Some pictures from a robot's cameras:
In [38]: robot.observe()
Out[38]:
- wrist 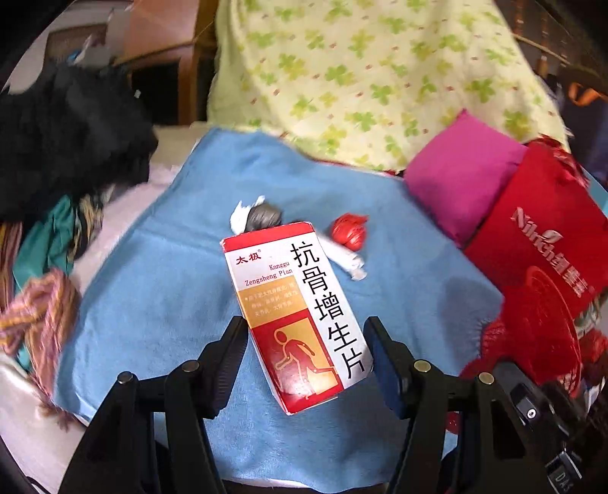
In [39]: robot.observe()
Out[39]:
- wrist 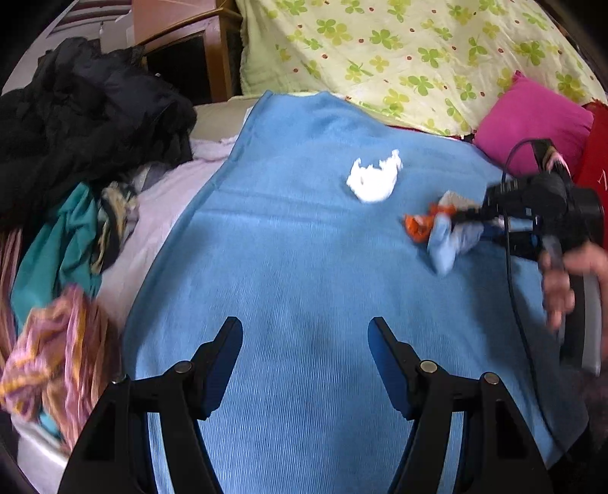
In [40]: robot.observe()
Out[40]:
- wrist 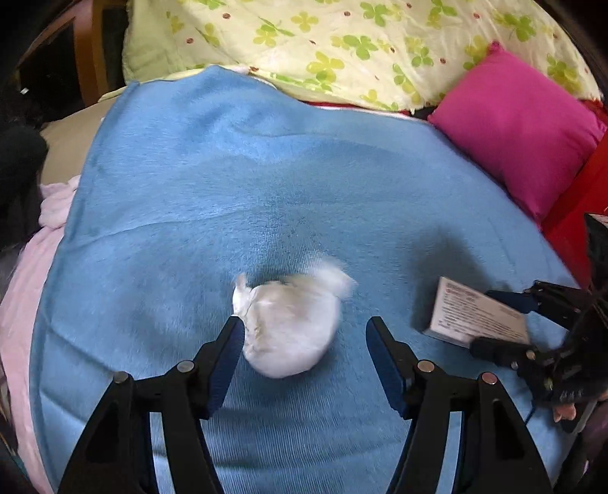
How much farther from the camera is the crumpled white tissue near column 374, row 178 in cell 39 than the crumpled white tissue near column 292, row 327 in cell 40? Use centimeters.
14.5 centimetres

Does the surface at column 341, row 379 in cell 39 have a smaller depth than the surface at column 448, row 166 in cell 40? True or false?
true

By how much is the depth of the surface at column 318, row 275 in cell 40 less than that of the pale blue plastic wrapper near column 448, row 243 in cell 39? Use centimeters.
4.1 centimetres

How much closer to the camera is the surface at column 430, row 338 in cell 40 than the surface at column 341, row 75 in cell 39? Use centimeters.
43.6 centimetres

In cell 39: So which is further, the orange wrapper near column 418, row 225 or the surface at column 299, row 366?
the orange wrapper near column 418, row 225

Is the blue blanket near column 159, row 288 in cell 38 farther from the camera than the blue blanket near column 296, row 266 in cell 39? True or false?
true

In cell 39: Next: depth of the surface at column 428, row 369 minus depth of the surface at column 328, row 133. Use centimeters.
about -38.3 centimetres

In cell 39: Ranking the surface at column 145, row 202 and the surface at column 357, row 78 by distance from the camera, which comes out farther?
the surface at column 357, row 78

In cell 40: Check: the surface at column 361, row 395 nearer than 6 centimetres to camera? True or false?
false

